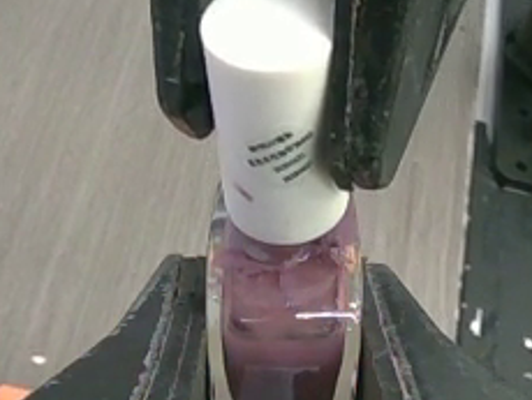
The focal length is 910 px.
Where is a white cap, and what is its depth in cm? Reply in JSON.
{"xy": [269, 28], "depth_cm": 9.9}
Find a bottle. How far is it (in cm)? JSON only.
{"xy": [285, 232], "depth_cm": 11.4}
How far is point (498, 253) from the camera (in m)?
0.48
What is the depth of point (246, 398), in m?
0.09
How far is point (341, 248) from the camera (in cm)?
11.7
